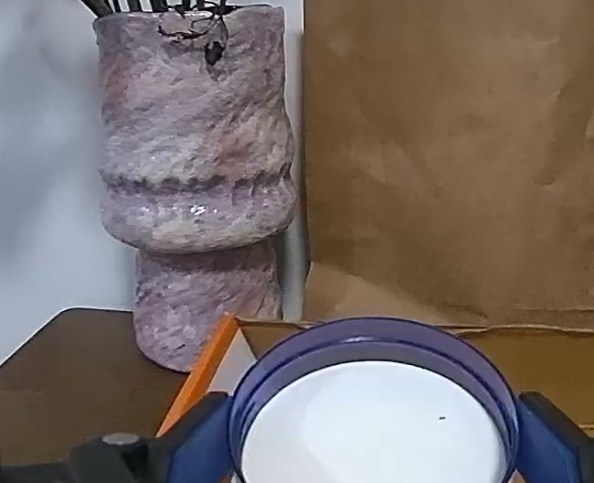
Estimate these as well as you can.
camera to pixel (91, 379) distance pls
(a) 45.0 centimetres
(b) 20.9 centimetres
(a) 45.0 centimetres
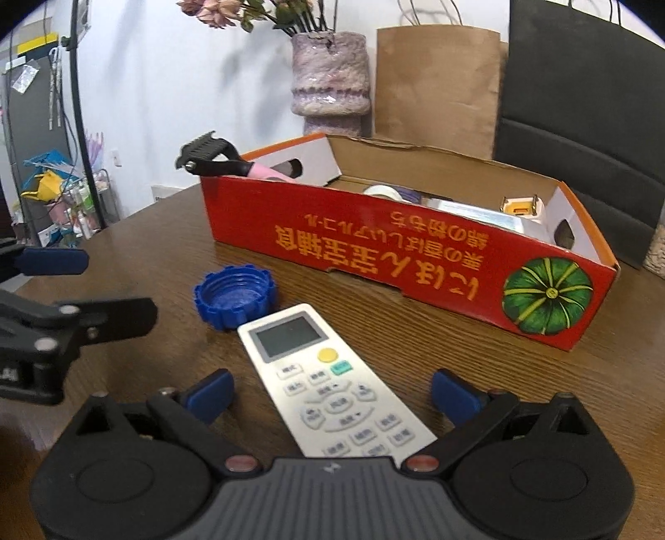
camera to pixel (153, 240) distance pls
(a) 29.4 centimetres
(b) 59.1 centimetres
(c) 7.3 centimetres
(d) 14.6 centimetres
(a) 29.4 centimetres
